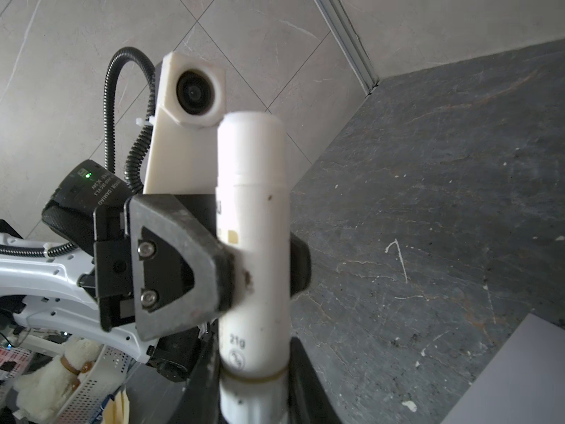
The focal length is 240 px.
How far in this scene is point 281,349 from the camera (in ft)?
0.242

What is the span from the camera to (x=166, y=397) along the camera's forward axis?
0.504 meters

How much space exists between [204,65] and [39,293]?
1.053 feet

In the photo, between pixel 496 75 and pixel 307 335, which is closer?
pixel 307 335

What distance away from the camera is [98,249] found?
0.114 meters

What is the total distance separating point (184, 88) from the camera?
0.125m

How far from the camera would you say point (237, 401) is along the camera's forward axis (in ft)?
0.233

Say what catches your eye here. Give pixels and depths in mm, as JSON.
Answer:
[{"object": "stick", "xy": [251, 220], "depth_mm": 69}]

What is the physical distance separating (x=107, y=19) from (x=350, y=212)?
0.649 meters

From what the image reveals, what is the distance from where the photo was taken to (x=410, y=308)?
0.312 m

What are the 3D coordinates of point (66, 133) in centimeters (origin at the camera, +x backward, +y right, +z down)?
(-50.4, -50.9, -17.4)

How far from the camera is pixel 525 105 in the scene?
376 mm

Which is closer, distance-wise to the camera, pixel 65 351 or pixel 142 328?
pixel 142 328

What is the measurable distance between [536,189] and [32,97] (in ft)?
2.884

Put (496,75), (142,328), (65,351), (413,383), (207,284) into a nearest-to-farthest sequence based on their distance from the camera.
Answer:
(207,284), (142,328), (413,383), (496,75), (65,351)

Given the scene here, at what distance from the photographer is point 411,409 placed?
256mm

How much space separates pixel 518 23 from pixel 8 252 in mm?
830

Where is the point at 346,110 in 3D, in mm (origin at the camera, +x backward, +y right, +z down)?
(-772, 196, -298)
